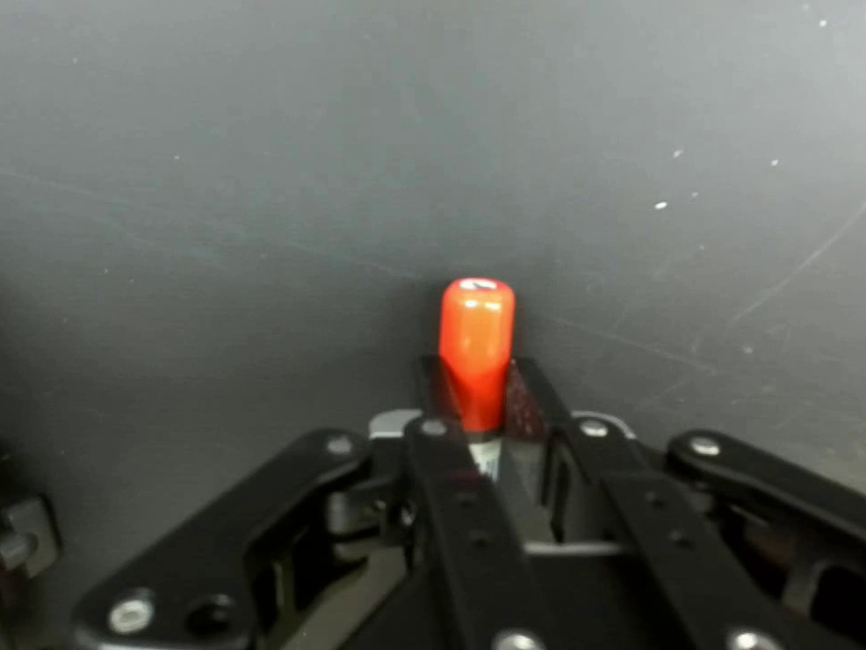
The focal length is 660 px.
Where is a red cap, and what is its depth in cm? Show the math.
Location: (479, 329)
Opposite edges: (439, 352), (510, 358)
Apparent span = sqrt((510 - 439)**2 + (358 - 352)**2) = 71 px
Physical span ~ 1.8 cm
Depth = focal length * physical span / apparent span = 660 * 1.8 / 71 = 16.7 cm
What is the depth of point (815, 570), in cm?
10.1
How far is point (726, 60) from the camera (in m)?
0.157
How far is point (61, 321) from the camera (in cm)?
18.1
